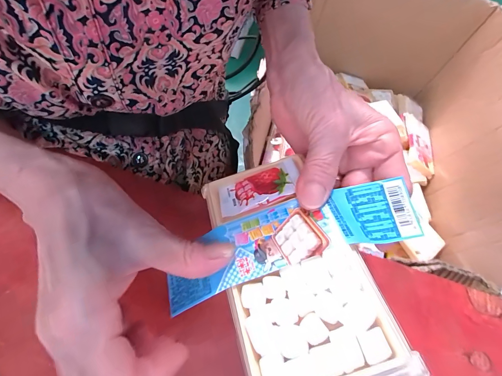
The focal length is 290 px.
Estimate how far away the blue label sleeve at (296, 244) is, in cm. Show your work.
Edges: (167, 280), (411, 200)
Actual span ≈ 15.7 cm
Apparent span = sqrt((411 - 167)^2 + (280 - 200)^2) = 257 px
Depth = focal length * actual span / apparent span = 290 * 15.7 / 257 = 17.7 cm
